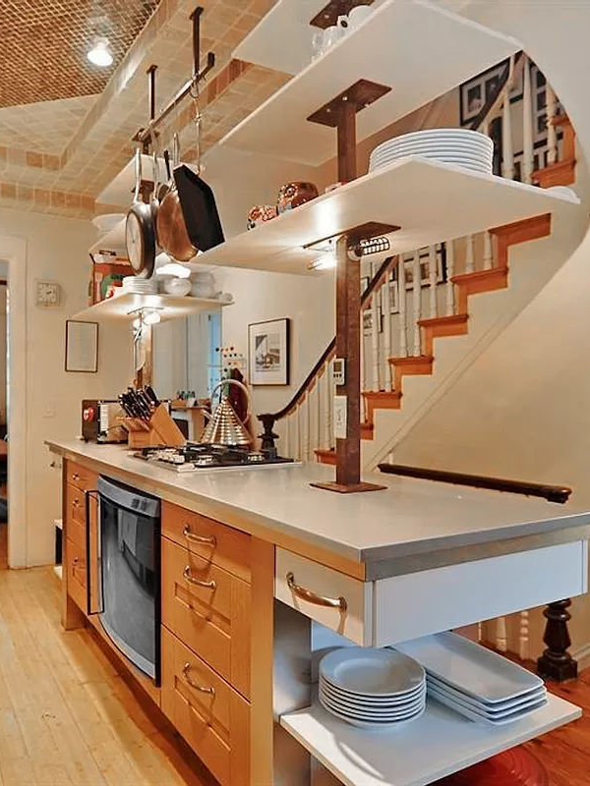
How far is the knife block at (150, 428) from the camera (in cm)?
301.0
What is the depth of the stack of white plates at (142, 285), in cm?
294.9
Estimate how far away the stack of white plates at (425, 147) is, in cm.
139.2
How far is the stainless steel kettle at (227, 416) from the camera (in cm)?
266.0
